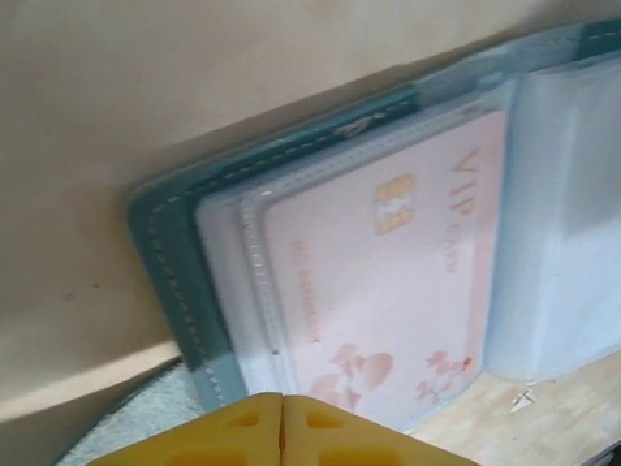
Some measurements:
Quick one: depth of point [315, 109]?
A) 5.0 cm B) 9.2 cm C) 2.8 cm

B

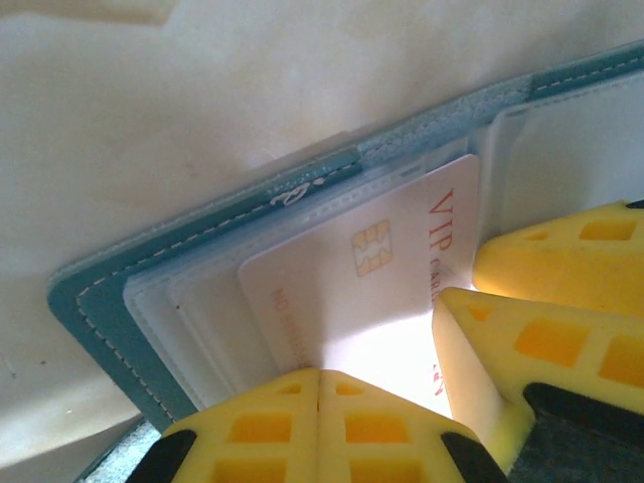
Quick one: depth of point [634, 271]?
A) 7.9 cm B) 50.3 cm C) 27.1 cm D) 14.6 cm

A

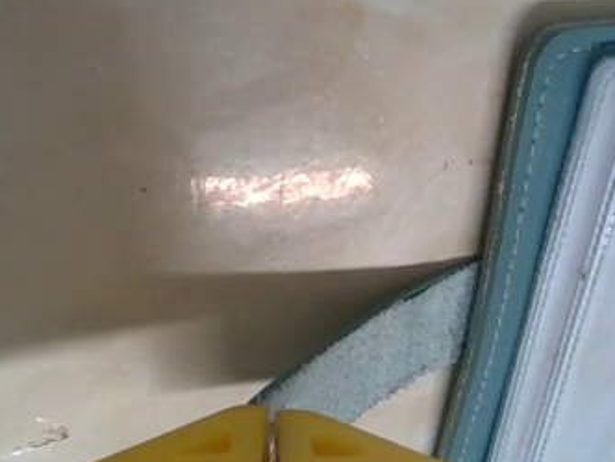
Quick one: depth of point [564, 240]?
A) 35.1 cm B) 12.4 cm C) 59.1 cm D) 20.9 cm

B

